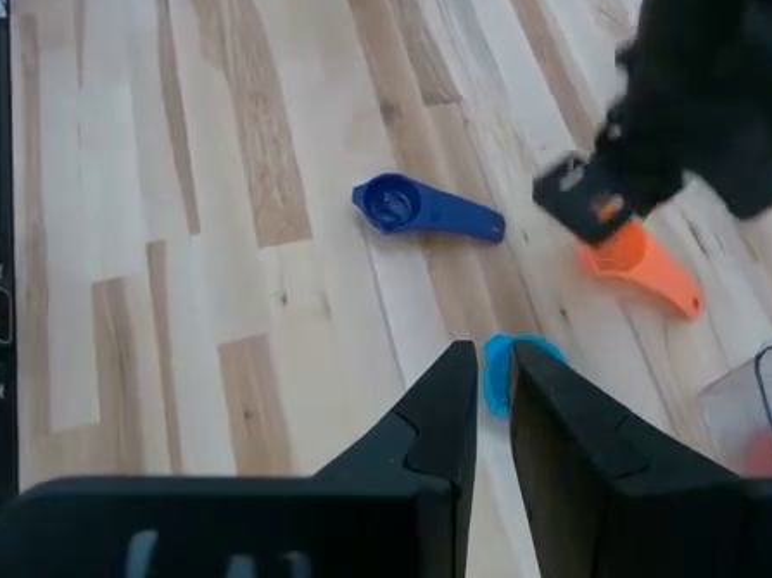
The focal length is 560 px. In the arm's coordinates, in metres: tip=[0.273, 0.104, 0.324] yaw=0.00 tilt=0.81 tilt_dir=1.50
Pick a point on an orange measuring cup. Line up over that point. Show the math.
Orange measuring cup: at (632, 259)
Where the gripper would land: (419, 495)
Gap right in the picture ~ 0.178 m
Gap up in the picture ~ 0.190 m
Picture right, in the arm's axes = (cos(yaw), sin(yaw)) = (cos(0.00), sin(0.00)) = (1.000, 0.000)
Picture up, in the arm's axes = (-sin(yaw), cos(yaw)) = (0.000, 1.000)
Move = gap right * picture right + gap up * picture up = 0.178 * (1.000, 0.000) + 0.190 * (0.000, 1.000) = (0.178, 0.190) m
Target = tip + move = (0.273, 0.104) + (0.178, 0.190) = (0.451, 0.294) m
Distance to move = sqrt(0.178**2 + 0.190**2) = 0.260 m
Lined up before moving (within 0.02 m)? 0.260 >= 0.02, so no
